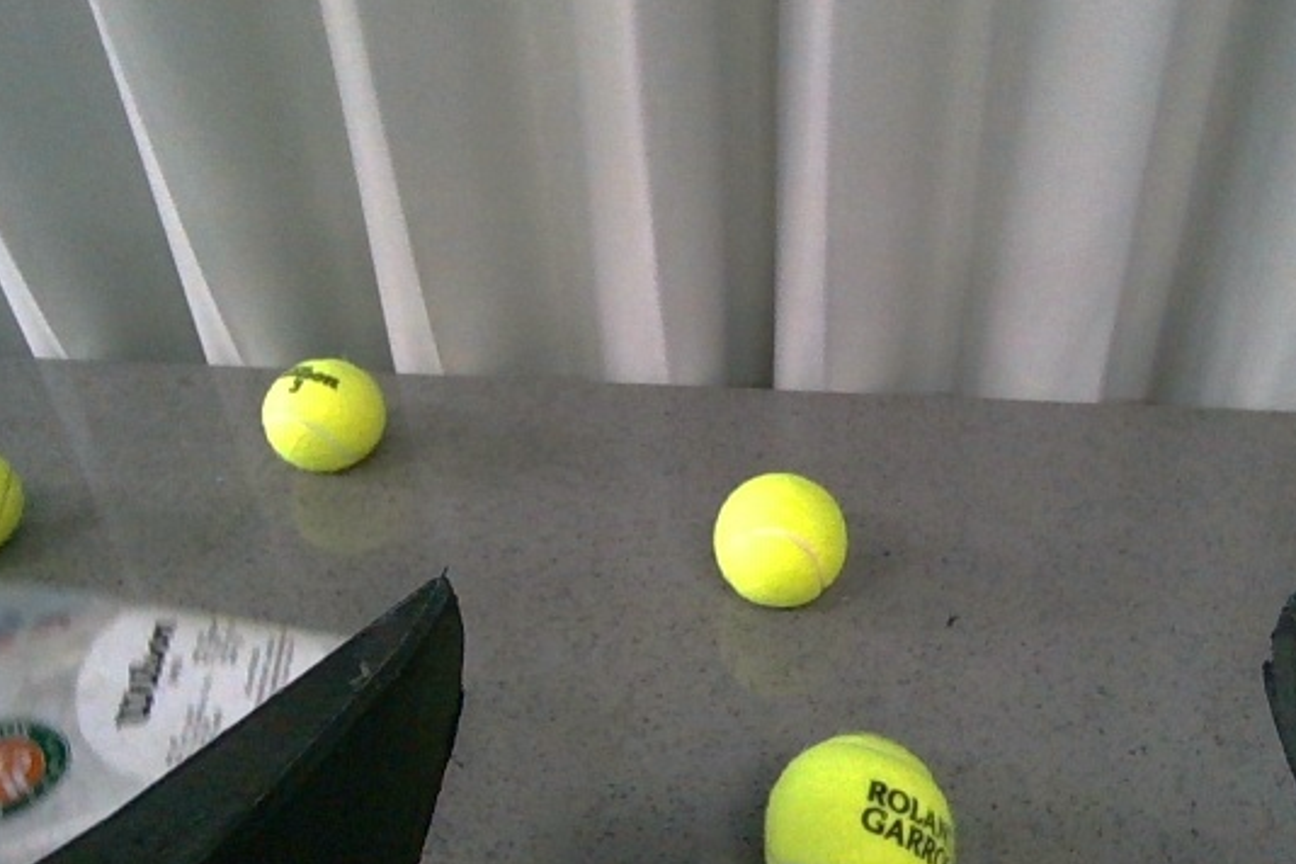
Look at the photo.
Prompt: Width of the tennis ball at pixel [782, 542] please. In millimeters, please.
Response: 65 mm.

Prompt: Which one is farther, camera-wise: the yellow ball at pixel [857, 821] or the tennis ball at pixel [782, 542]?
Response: The tennis ball.

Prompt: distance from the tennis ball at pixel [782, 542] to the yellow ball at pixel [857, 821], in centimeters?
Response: 16.2 cm.

